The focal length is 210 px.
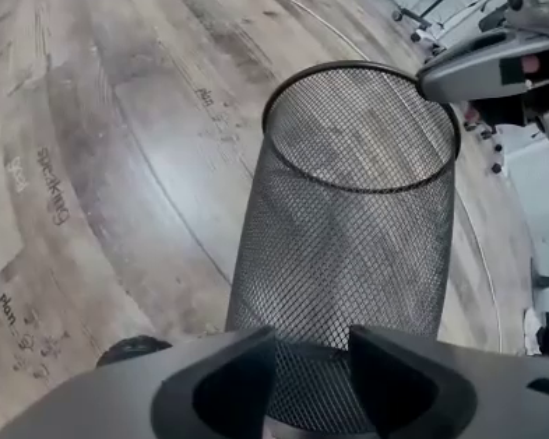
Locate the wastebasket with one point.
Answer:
(348,242)

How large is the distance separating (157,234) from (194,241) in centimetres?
4.7

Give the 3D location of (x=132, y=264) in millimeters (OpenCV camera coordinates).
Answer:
(-169, 52, 231)

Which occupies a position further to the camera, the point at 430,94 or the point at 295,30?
the point at 295,30

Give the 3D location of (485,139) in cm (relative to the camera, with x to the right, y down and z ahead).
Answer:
(131.6, -54.1, 89.6)

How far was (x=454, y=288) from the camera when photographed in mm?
417

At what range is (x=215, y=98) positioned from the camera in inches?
12.56

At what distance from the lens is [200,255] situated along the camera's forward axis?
25.9cm

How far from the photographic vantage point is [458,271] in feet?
1.439

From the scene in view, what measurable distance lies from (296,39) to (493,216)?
1.054 metres

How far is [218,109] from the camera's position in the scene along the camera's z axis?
316 millimetres

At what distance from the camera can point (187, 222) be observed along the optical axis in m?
0.263

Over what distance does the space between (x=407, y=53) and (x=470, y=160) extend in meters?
0.572

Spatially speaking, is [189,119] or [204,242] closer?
[204,242]

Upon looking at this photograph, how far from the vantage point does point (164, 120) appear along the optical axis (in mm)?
283

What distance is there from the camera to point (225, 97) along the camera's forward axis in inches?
12.82

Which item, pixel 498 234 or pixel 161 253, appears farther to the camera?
pixel 498 234

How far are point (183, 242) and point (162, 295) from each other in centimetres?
6.8
